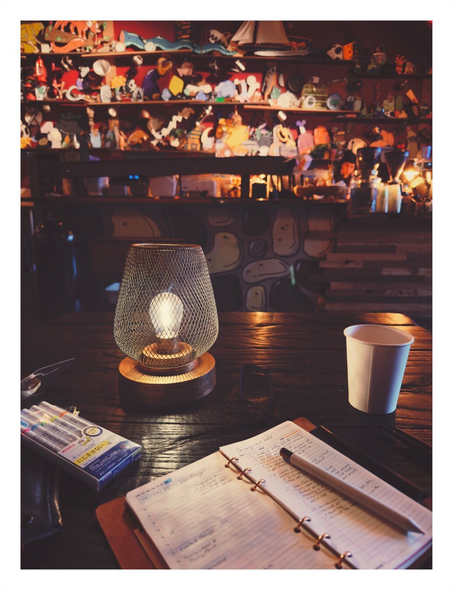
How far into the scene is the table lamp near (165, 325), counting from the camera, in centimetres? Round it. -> 49
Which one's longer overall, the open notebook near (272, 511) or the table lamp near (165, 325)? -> open notebook
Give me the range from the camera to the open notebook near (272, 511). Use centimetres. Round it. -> 32
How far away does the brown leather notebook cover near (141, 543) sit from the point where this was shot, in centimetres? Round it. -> 30
